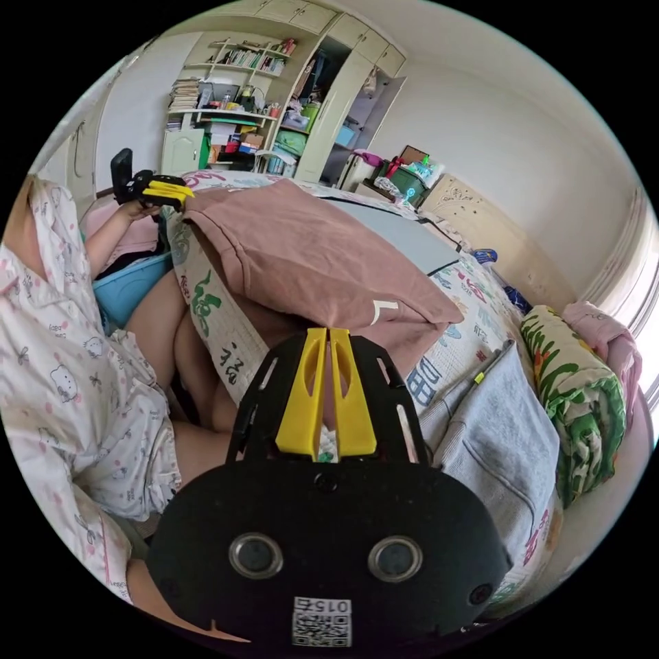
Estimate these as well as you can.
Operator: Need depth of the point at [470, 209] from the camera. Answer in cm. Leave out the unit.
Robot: 180.8
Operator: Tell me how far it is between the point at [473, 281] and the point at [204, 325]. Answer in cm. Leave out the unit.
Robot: 127.9
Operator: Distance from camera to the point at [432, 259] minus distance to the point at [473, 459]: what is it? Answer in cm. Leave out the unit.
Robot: 55.0
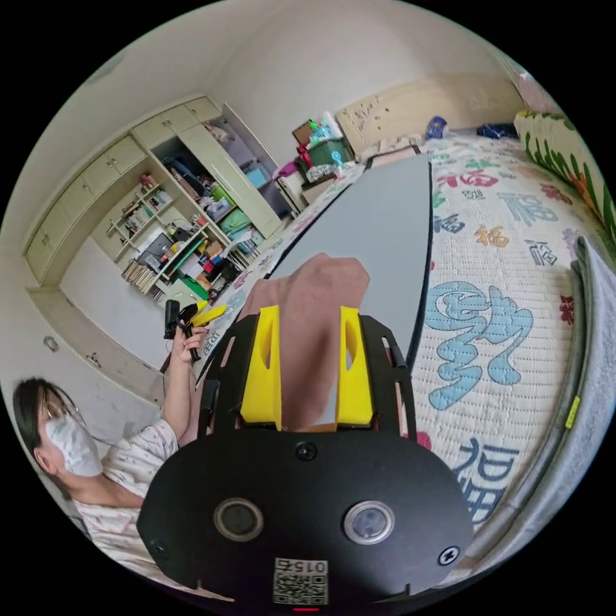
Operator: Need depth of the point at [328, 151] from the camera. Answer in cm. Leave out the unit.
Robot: 169.0
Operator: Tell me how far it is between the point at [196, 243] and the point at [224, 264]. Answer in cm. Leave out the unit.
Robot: 55.3
